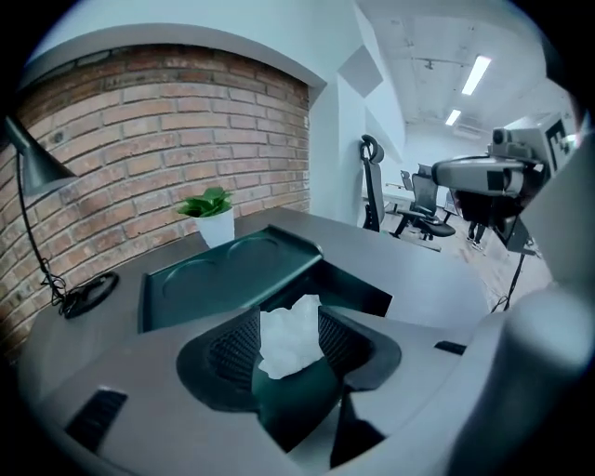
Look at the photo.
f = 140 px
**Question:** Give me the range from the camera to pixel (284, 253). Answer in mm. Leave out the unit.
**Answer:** 213

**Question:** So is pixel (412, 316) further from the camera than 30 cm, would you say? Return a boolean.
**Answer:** False

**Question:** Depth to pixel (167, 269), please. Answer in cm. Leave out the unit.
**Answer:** 16.7

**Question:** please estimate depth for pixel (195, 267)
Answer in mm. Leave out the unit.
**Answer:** 177

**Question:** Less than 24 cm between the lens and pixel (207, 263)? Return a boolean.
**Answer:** True

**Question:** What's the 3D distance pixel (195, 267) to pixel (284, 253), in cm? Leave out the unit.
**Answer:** 13.6

